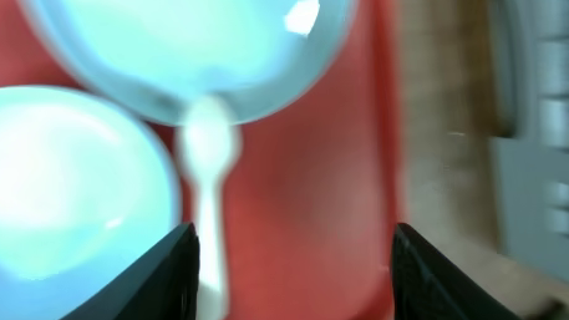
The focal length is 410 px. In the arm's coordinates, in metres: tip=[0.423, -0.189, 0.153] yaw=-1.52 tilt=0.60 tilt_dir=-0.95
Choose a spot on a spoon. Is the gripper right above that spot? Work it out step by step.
Spoon: at (207, 135)
Spot straight below the gripper: (161, 126)
Error right in the picture ≈ 0.020 m
Error up in the picture ≈ -0.003 m
Picture right, in the arm's axes = (cos(yaw), sin(yaw)) = (cos(-1.52), sin(-1.52)) = (0.051, -0.999)
Picture up, in the arm's axes = (-sin(yaw), cos(yaw)) = (0.999, 0.051)
Move = error right · picture right + error up · picture up = 0.020 · (0.051, -0.999) + (-0.003) · (0.999, 0.051) = (-0.002, -0.020) m
Target = tip + move = (0.423, -0.189) + (-0.002, -0.020) = (0.421, -0.209) m
Distance to move = √((-0.002)² + (-0.020)²) = 0.02010 m
Lined up (within 0.02 m)? 0.02010 ≥ 0.02, so no
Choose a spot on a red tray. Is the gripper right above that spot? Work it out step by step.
Red tray: at (313, 187)
Spot straight below the gripper: (161, 126)
Error right in the picture ≈ 0.108 m
Error up in the picture ≈ -0.059 m
Picture right, in the arm's axes = (cos(yaw), sin(yaw)) = (cos(-1.52), sin(-1.52)) = (0.051, -0.999)
Picture up, in the arm's axes = (-sin(yaw), cos(yaw)) = (0.999, 0.051)
Move = error right · picture right + error up · picture up = 0.108 · (0.051, -0.999) + (-0.059) · (0.999, 0.051) = (-0.053, -0.111) m
Target = tip + move = (0.423, -0.189) + (-0.053, -0.111) = (0.370, -0.300) m
Distance to move = √((-0.053)² + (-0.111)²) = 0.123 m
Lined up (within 0.02 m)? 0.123 ≥ 0.02, so no
